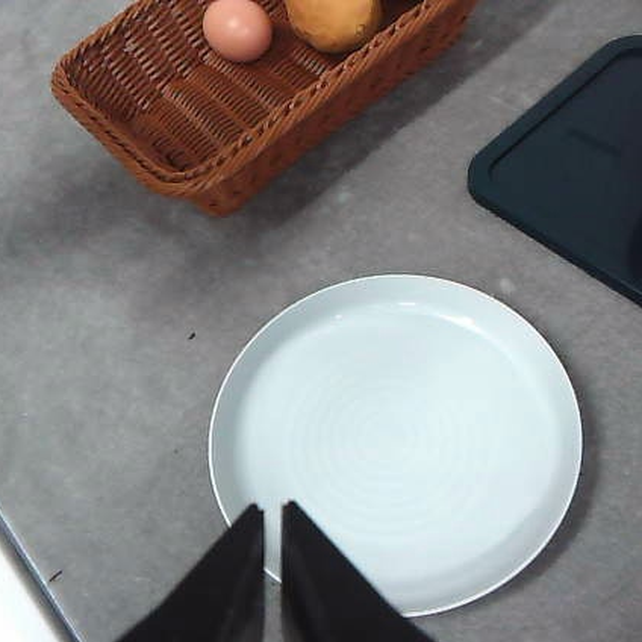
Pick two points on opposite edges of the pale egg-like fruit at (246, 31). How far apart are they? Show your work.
Actual span: about 5.1 cm
Edge pixels: (203, 31), (273, 31)
Apparent span = 273 - 203 = 70 px
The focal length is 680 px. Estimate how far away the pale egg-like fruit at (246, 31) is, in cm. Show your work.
Distance = focal length * actual span / apparent span = 680 * 5.1 / 70 = 49.5 cm
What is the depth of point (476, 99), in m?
0.457
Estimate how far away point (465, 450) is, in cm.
34.3
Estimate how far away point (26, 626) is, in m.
0.359
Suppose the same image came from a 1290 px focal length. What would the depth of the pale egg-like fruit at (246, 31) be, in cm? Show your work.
Distance = focal length * actual span / apparent span = 1290 * 5.1 / 70 = 94.0 cm
